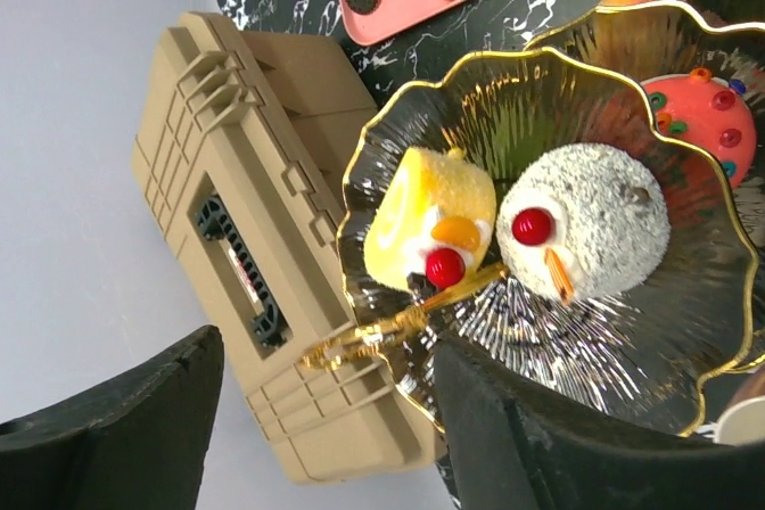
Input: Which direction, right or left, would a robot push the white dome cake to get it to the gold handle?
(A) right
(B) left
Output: (B) left
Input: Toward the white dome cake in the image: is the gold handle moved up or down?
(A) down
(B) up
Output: (B) up
